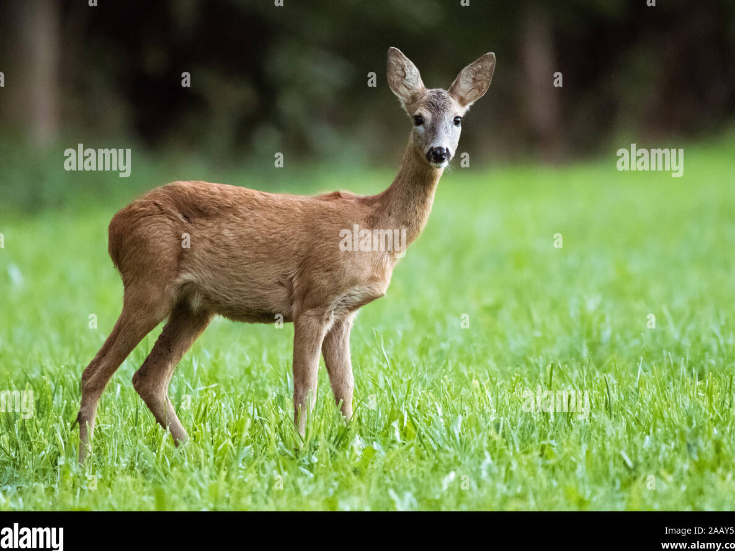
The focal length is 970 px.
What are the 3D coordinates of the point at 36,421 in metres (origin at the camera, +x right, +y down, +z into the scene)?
(-1.68, 0.74, 4.93)

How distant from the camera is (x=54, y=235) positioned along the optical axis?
40.5 ft

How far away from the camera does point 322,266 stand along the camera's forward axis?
15.7 ft

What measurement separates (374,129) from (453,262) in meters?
13.6

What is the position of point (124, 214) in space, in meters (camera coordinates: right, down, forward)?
(-1.24, -0.31, 4.94)

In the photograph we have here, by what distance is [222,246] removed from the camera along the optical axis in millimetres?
4855

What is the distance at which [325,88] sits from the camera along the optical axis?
17.5 m

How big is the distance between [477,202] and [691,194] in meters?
3.17

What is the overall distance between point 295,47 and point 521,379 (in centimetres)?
1306

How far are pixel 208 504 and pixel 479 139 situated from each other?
21.5m

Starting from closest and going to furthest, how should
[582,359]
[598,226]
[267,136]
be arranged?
[582,359] < [598,226] < [267,136]

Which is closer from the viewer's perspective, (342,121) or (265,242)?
(265,242)

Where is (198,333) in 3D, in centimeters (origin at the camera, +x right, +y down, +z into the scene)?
(-90, 31, 515)

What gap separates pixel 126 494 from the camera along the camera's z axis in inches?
160

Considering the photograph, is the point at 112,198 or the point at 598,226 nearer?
the point at 598,226

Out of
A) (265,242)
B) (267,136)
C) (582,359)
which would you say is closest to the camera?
(265,242)

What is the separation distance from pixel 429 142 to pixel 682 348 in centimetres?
242

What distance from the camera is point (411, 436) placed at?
14.8 ft

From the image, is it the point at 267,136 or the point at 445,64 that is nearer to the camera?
the point at 267,136

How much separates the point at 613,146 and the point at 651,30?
405 centimetres

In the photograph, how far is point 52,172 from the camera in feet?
48.1

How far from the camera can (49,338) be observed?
287 inches

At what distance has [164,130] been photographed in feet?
60.7
